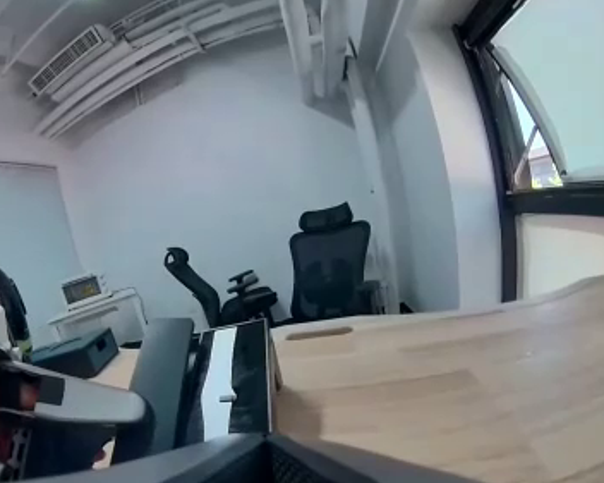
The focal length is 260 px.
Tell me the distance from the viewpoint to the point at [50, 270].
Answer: About 1.81 metres.
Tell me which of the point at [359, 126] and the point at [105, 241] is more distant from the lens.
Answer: the point at [105, 241]
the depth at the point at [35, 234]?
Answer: Depth: 1.73 metres.
